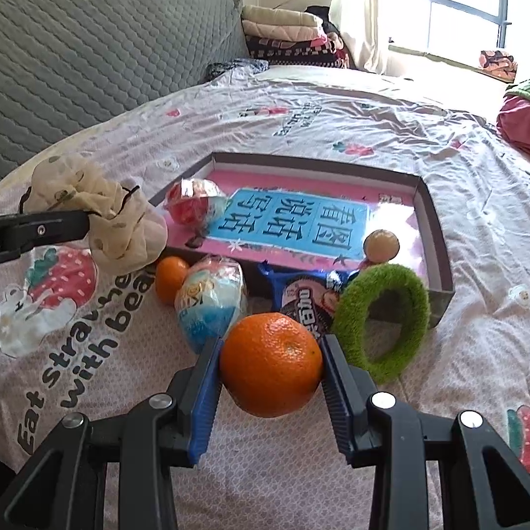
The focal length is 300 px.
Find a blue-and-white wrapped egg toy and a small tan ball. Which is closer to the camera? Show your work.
Blue-and-white wrapped egg toy: pixel (210, 301), depth ≈ 18.3 cm
Small tan ball: pixel (382, 244), depth ≈ 25.0 cm
Depths: 18.3 < 25.0
Closer: blue-and-white wrapped egg toy
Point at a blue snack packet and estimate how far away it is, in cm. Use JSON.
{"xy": [306, 301], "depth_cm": 19.6}
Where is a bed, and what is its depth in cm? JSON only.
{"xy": [472, 365], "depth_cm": 18.5}
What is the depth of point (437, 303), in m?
0.201
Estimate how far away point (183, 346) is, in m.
0.213
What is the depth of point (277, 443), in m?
0.159
